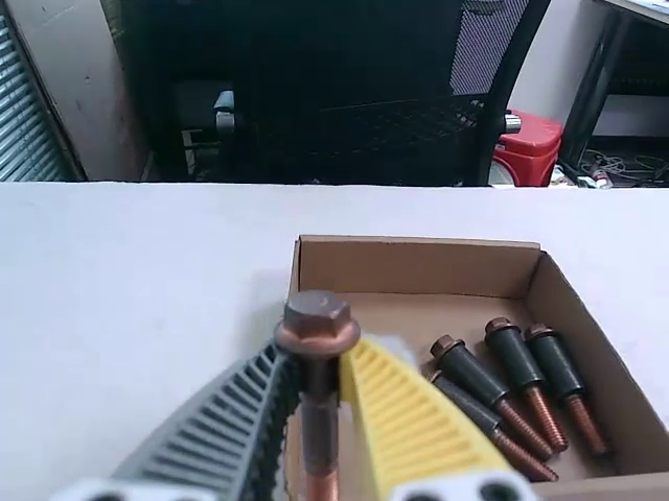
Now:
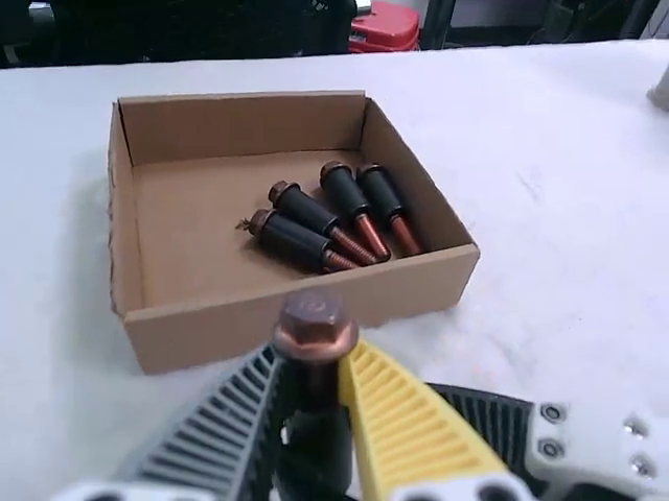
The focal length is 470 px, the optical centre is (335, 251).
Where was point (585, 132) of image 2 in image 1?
out of view
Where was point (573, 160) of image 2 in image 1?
out of view
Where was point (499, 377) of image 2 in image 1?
out of view
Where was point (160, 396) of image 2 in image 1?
out of view
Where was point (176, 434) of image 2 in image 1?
on the gripper
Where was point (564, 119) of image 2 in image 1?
out of view
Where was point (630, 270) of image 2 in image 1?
out of view
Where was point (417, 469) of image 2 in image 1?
on the gripper
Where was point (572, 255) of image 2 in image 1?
out of view
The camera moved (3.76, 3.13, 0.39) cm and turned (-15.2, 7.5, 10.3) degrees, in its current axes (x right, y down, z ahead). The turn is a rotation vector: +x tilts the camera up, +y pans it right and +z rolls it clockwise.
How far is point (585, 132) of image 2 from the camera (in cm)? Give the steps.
In image 1: out of view, so can't triangulate
Estimated depth: about 40.9 cm
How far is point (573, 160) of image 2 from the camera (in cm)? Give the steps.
In image 1: out of view, so can't triangulate
Estimated depth: about 37.9 cm
